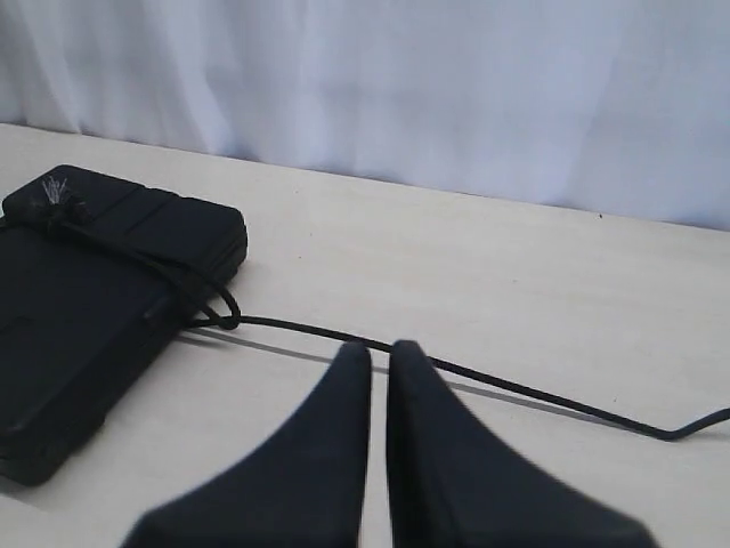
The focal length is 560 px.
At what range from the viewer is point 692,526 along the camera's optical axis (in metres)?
0.36

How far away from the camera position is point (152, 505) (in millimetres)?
357

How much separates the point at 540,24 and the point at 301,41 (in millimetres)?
259

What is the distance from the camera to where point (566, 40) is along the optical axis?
1.857 feet

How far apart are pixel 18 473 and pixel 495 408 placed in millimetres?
323

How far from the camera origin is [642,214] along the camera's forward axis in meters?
0.66

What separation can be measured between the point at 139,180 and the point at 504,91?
1.448 feet

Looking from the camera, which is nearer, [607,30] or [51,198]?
[51,198]

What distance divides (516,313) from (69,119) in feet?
2.12

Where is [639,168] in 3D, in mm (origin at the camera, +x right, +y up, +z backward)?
(306, 91, -630)

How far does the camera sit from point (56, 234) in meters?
0.47

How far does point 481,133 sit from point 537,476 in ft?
2.03

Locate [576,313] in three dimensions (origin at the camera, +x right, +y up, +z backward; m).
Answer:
(0.199, -0.059, -0.529)

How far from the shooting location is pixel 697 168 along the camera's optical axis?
0.61 metres

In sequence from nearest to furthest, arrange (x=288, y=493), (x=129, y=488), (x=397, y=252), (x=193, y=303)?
(x=288, y=493)
(x=129, y=488)
(x=193, y=303)
(x=397, y=252)

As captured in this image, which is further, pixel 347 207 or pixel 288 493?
pixel 347 207

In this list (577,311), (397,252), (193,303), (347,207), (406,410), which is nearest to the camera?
(406,410)

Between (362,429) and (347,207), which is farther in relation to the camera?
(347,207)

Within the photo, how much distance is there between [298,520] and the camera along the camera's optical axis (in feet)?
0.18

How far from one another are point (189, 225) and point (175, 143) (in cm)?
31.2

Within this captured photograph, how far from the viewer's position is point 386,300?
1.740ft

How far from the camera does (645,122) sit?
597mm

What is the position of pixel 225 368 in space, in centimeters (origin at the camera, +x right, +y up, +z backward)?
(-11.1, -9.4, -45.2)
